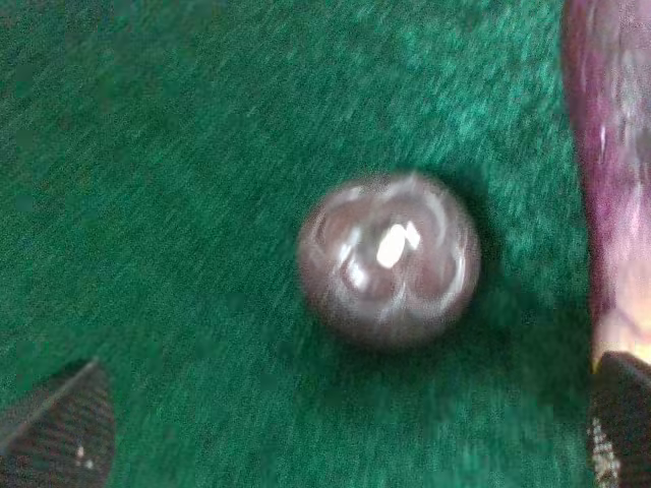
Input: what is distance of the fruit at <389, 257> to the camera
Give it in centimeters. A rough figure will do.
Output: 18
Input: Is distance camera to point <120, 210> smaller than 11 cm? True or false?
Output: False.
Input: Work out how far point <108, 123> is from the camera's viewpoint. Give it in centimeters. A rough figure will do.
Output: 24
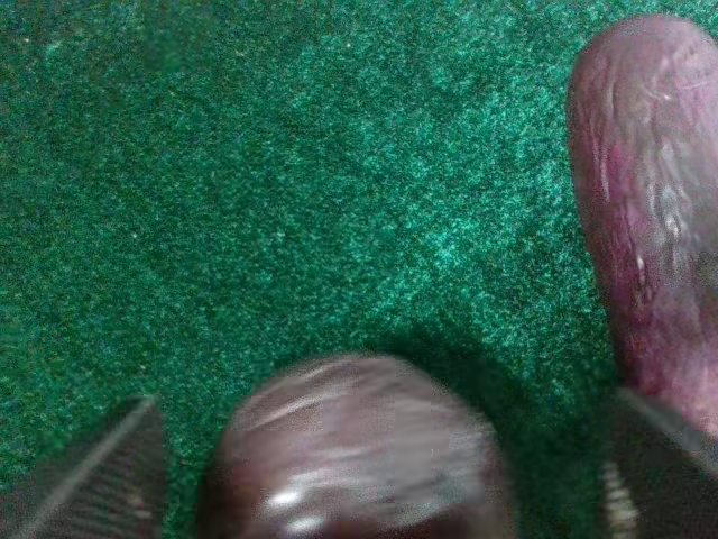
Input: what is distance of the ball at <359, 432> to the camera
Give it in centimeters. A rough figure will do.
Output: 12
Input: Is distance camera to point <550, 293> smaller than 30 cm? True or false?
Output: True.
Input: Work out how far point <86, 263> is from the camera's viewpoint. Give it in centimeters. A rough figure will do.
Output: 18
